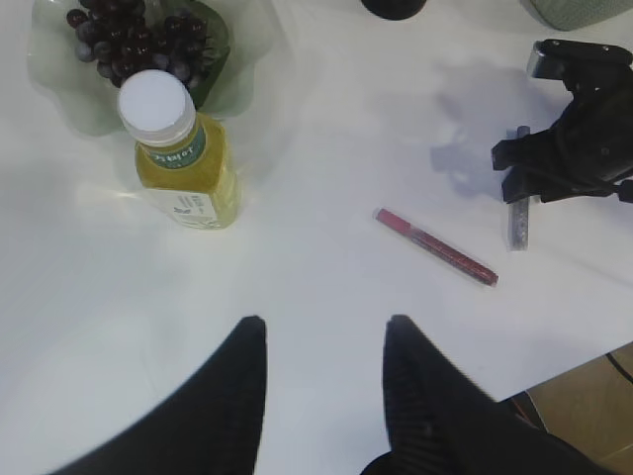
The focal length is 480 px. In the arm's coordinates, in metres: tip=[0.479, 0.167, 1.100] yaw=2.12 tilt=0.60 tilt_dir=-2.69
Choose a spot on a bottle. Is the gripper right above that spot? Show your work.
Bottle: at (185, 170)
Spot straight below the gripper: (295, 337)
Error right in the image ≈ -0.080 m
Error up in the image ≈ 0.111 m
Image right, in the arm's axes = (cos(yaw), sin(yaw)) = (cos(2.12), sin(2.12)) = (-0.522, 0.853)
Image up, in the arm's axes = (-sin(yaw), cos(yaw)) = (-0.853, -0.522)
Move = error right × image right + error up × image up = -0.080 × (-0.522, 0.853) + 0.111 × (-0.853, -0.522) = (-0.053, -0.126) m
Target = tip + move = (0.479, 0.167) + (-0.053, -0.126) = (0.426, 0.041) m
Distance to move = √((-0.053)² + (-0.126)²) = 0.137 m
Lined up (within 0.02 m)? 0.137 ≥ 0.02, so no
